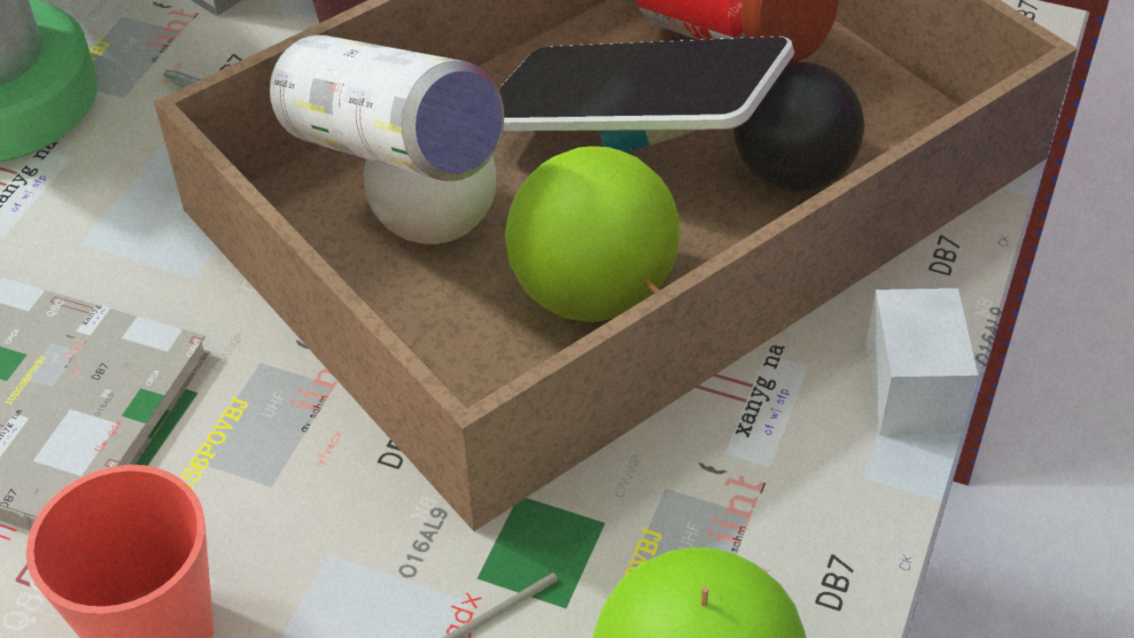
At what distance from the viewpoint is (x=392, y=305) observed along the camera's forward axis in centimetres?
80.0

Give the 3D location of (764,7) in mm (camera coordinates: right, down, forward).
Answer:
(102, -160, 832)

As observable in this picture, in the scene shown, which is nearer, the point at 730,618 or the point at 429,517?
the point at 730,618

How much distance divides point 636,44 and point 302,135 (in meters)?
0.188

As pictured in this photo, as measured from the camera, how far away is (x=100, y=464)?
0.726 metres

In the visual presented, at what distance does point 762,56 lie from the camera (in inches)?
31.56

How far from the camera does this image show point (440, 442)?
0.690m

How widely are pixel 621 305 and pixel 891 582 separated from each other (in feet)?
0.579

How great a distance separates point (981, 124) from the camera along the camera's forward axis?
2.597 feet

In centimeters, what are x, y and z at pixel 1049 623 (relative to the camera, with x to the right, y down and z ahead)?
(49.6, 31.3, 166.1)

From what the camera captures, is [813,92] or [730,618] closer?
[730,618]

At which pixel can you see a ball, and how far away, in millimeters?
(803,129), 799 millimeters

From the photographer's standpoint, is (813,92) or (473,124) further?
(813,92)

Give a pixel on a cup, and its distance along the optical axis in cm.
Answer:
(125, 556), 67.6 cm

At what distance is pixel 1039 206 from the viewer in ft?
4.778

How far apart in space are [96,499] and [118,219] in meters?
0.237

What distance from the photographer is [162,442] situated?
750mm

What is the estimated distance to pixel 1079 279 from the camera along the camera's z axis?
6.480ft

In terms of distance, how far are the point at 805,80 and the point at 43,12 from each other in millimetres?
429
